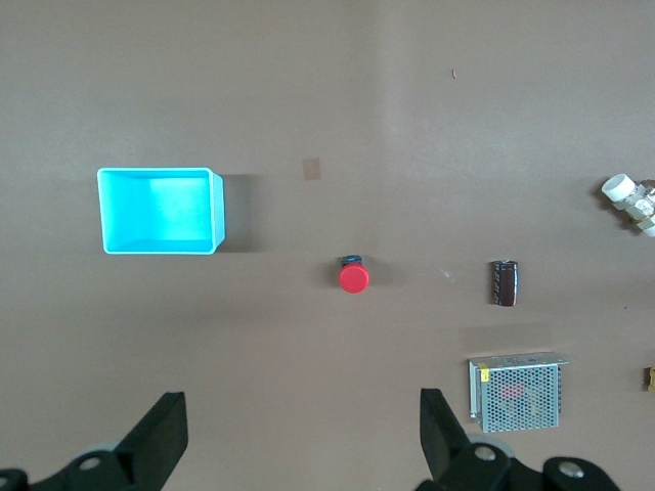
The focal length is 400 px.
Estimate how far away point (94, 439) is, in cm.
62.4
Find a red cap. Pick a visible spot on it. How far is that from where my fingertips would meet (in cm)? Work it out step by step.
Where the fingertips would meet: at (305, 399), depth ≈ 16.4 cm
Red cap: at (353, 276), depth ≈ 50.1 cm
Ahead = object depth - fingertip depth = 50.1 - 16.4 = 33.7 cm
Right of the fingertips ≈ 3.9 cm
Down from the fingertips ≈ -2.9 cm
Distance = sqrt(ahead^2 + right^2 + down^2) = sqrt(33.7^2 + 3.9^2 + (-2.9)^2) = 34.0 cm
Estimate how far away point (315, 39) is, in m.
0.530
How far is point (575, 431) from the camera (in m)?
0.611
